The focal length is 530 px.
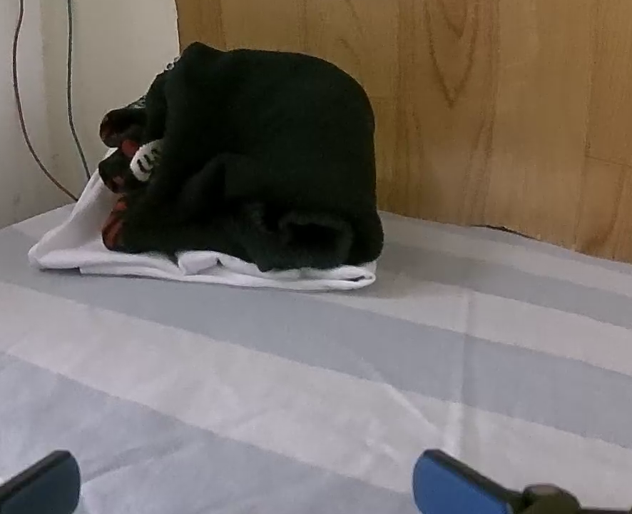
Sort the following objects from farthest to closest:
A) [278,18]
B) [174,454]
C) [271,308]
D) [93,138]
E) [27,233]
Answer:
[93,138] → [278,18] → [27,233] → [271,308] → [174,454]

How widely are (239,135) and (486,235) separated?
0.720ft

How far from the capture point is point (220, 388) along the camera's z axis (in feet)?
0.72

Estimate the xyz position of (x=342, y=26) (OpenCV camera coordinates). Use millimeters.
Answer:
(29, -217, 466)

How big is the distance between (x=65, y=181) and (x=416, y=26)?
46.4cm

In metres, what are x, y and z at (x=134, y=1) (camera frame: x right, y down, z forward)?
(-0.191, -0.293, 0.519)

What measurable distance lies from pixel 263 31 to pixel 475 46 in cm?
20.3

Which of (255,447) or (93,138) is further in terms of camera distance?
(93,138)

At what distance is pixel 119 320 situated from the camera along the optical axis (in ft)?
0.88

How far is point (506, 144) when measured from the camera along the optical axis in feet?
1.48

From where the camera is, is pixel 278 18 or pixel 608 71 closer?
pixel 608 71

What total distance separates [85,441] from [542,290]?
288mm

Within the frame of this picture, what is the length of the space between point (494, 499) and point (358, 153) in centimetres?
27.6

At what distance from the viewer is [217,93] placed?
365 mm

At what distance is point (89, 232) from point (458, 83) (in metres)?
0.33

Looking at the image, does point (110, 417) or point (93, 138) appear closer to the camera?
point (110, 417)

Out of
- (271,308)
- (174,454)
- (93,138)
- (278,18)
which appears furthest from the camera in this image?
(93,138)

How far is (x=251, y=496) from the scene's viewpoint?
165mm

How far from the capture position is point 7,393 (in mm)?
204

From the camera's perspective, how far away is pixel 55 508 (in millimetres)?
99

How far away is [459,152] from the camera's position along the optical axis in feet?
1.54

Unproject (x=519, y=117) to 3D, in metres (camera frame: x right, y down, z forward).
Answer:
(0.183, -0.128, 0.439)

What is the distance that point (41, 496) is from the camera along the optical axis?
94mm
